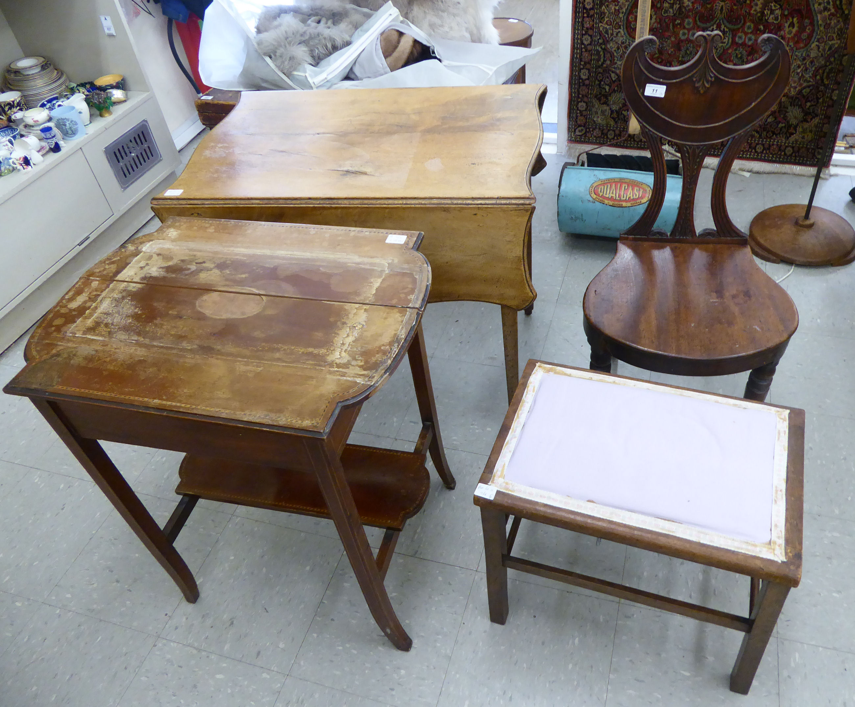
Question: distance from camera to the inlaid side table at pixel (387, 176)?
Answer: 6.0 feet

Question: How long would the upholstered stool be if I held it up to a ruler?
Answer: 1.7 feet

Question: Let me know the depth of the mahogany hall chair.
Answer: 6.1 feet

